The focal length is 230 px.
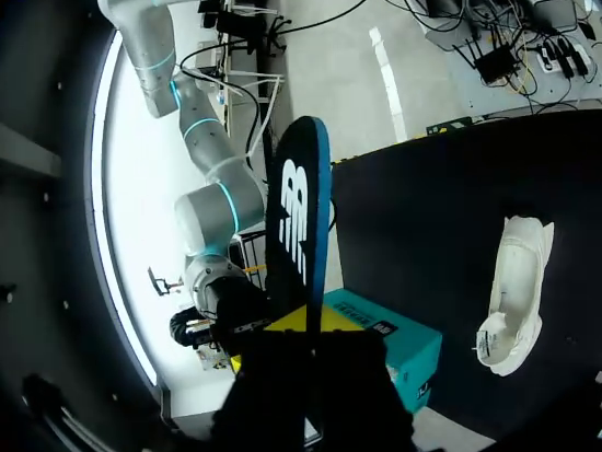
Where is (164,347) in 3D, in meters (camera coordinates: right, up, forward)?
(-2.060, -1.809, 2.648)

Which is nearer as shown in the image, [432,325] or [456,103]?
[432,325]

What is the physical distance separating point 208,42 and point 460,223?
4.094 metres

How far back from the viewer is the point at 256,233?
9.930ft

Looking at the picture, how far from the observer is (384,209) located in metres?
0.522

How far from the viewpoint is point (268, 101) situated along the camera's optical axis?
3012mm

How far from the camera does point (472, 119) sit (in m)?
0.757

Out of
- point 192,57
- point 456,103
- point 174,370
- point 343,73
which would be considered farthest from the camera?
point 174,370

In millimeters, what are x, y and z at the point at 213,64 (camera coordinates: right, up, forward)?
(-1349, 2412, 2651)

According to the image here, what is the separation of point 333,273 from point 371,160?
1879mm

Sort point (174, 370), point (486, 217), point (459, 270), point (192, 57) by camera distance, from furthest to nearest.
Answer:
point (174, 370)
point (192, 57)
point (459, 270)
point (486, 217)

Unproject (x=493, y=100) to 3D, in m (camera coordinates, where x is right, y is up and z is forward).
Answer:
(0.802, 0.534, 0.604)

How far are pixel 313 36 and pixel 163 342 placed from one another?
432.9cm

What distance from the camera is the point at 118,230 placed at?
2.322 m

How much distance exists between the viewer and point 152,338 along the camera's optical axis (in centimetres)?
257.2

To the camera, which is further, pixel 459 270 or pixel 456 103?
pixel 456 103

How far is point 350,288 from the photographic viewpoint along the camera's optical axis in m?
0.708

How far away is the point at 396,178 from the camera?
0.470 meters

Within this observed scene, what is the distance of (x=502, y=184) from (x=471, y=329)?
287mm

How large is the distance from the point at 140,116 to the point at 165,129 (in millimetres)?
465

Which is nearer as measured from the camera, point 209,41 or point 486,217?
point 486,217

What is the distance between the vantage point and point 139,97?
87.83 inches

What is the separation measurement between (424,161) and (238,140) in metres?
2.982
